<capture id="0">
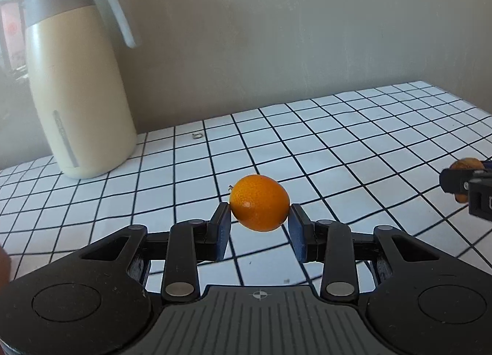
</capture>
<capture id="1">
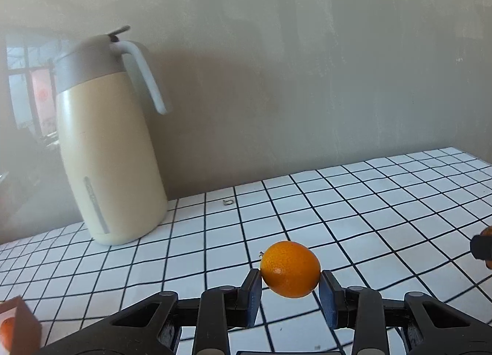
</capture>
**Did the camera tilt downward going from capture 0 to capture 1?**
no

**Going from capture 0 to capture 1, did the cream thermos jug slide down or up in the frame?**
down

